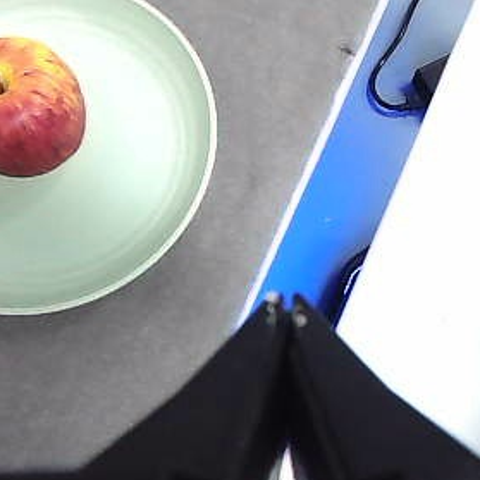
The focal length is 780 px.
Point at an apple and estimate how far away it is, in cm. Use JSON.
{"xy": [9, 102], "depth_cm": 37.4}
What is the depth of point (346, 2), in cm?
49.1
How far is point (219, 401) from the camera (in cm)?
9.3
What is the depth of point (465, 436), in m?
0.417
